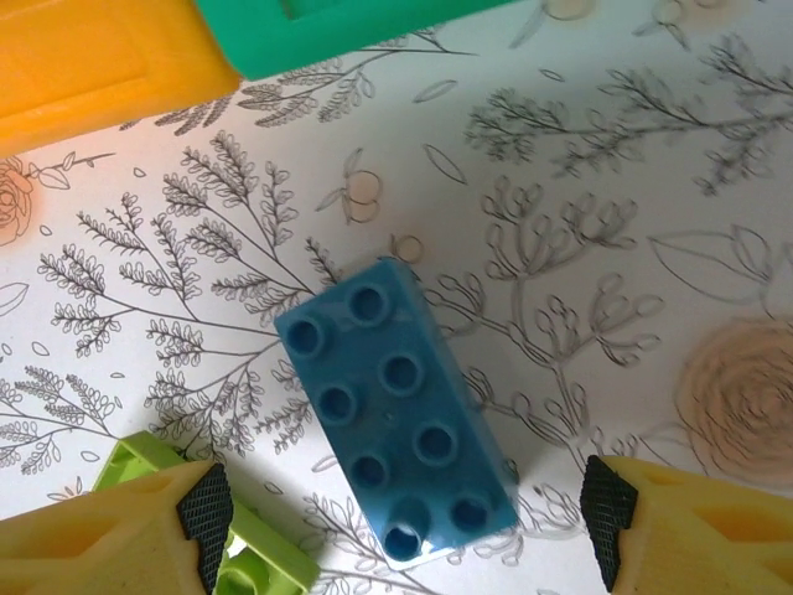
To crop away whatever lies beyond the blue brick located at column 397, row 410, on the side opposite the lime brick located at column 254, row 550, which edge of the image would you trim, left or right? Right.
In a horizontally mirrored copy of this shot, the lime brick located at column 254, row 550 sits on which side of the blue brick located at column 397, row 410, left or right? Right.
